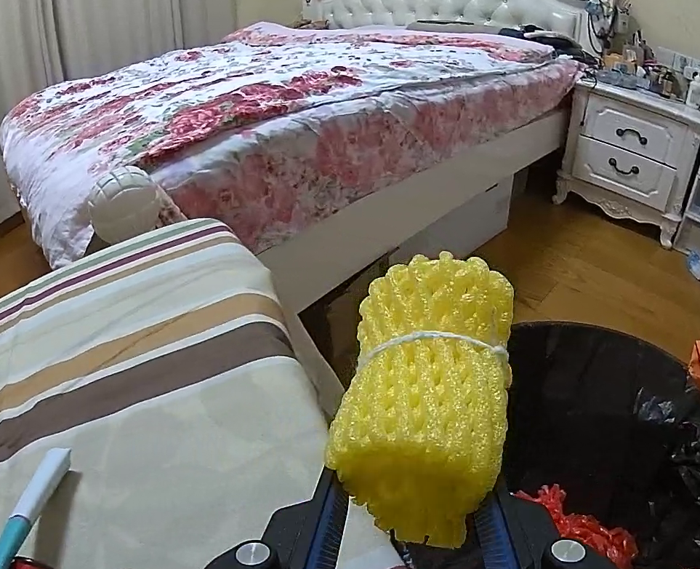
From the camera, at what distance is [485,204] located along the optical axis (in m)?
1.369

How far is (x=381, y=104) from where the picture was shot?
32.35 inches

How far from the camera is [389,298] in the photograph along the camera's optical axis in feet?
0.400

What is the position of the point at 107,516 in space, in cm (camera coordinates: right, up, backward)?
(-10.9, -9.3, -15.3)

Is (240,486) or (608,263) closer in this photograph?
(240,486)

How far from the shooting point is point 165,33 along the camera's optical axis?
2448mm

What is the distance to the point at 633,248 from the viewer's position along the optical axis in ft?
4.756

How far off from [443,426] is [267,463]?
113mm

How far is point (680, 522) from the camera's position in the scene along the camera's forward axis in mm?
236

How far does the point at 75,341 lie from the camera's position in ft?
0.822

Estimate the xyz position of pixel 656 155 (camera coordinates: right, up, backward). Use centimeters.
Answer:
(109.8, 53.5, -132.5)

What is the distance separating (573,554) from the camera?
0.199ft

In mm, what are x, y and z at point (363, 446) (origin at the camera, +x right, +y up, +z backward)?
(3, -34, -89)

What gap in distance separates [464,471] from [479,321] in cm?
4.0

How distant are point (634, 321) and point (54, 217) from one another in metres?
1.406

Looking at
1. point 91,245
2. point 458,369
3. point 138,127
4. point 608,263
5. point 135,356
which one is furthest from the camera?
point 608,263

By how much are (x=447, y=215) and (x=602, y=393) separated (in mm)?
964

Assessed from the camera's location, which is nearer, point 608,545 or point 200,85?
point 608,545

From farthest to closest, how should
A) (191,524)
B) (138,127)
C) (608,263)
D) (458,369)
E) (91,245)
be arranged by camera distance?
(608,263)
(138,127)
(91,245)
(191,524)
(458,369)

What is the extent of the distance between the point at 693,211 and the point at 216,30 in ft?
10.023

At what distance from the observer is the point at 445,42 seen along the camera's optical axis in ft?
4.672

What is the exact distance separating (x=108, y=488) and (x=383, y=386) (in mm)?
150

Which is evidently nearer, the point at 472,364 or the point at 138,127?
the point at 472,364
